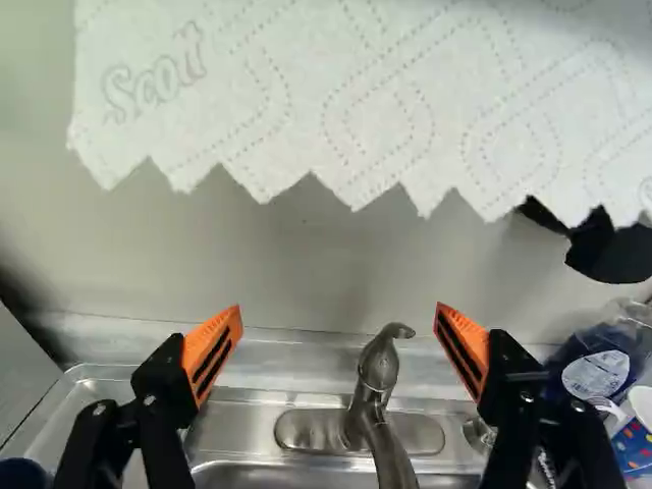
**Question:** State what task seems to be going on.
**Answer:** Probably grabbing or tearing off a paper towel.

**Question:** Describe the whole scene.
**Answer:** A white paper towel with a jagged edge and an embossed "Scott" mark hangs across the top, in front of a plain wall. Below it is a metal sink with a faucet, and a bottle of dark blue liquid and other items sit at the right. Two gripper fingers with orange tips reach in from the bottom.

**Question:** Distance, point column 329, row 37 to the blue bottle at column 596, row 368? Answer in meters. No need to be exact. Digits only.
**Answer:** 0.52

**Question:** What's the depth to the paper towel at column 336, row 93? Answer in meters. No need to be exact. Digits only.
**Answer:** 0.06

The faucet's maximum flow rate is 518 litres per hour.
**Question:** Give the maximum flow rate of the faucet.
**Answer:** 518 litres per hour

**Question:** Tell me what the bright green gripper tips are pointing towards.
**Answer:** The gripper tips are orange, not green; they point upwards.

